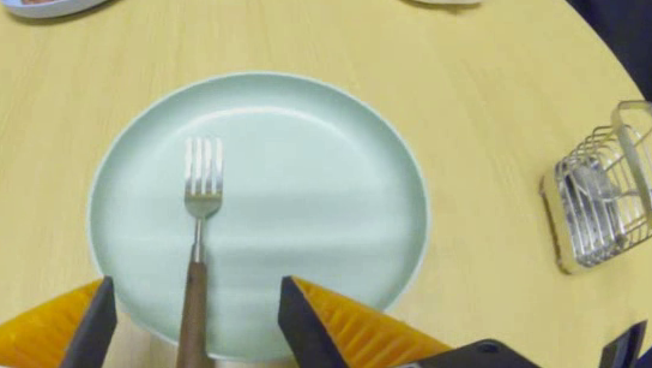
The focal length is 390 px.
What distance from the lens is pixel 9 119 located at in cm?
23.8

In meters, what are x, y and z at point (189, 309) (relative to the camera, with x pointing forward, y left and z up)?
(0.178, 0.063, -0.075)

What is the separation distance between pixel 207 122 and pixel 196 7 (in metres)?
0.175

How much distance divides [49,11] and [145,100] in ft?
0.581

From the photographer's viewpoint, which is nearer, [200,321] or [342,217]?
[200,321]

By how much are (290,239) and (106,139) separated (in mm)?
159

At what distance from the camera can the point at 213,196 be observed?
0.239 m

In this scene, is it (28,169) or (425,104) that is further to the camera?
(425,104)

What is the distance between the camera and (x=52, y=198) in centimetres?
21.8

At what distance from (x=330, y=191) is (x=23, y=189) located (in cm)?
21.9

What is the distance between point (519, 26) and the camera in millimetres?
406

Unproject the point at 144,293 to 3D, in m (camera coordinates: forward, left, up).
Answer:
(0.197, 0.097, -0.077)

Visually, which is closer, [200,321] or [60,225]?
[200,321]

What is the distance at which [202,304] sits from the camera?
18.3 centimetres

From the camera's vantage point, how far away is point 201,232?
22.4 centimetres

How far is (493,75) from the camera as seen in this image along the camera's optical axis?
351mm

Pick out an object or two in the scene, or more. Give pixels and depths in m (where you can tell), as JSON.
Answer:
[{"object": "wire cutlery holder", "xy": [614, 183]}, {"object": "pale green plate", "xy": [308, 183], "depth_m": 0.257}, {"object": "fork", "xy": [196, 269], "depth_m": 0.196}]

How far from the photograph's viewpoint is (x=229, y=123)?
0.266 metres
